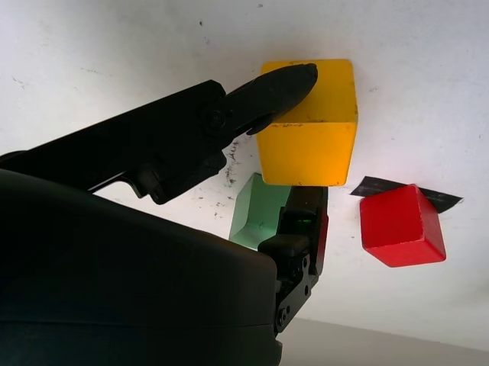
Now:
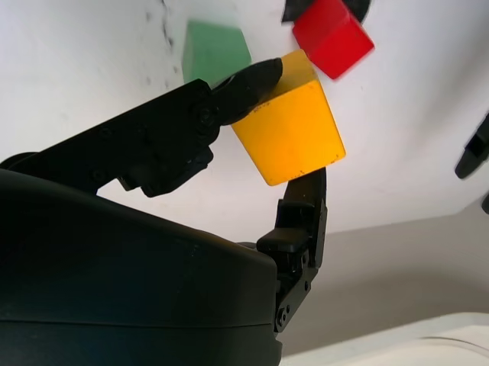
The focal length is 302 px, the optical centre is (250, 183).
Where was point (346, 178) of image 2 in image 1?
[380, 298]
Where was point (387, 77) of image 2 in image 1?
[455, 250]
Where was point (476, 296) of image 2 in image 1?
out of view
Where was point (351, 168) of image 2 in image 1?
[389, 294]
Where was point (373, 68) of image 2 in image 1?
hidden
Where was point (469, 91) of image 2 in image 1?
out of view
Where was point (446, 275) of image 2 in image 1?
out of view
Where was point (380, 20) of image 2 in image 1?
[464, 214]
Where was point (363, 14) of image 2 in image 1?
[445, 206]
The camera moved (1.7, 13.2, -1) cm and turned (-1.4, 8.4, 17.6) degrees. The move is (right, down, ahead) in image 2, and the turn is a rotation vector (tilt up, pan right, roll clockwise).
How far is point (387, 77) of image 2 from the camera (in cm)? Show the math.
Match in image 1: (455, 250)
Lens distortion: small
Without the rotation = (455, 250) rotated by (1.4, -8.4, -17.6) degrees = (404, 184)
Parallax in y = 184 - 77 = 107 px
Pixels from centre = 184 - 183 = 1 px
Depth = (focal length * move down - pixels from centre * move ahead) / parallax = (302 * 13.2 - 1 * (-1)) / 107 = (3986.4 - (-1)) / 107 = 3987.4 / 107 = 37.3 cm
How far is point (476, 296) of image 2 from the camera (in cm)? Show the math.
Match in image 1: out of view, so can't triangulate
Depth ~ 81.9 cm
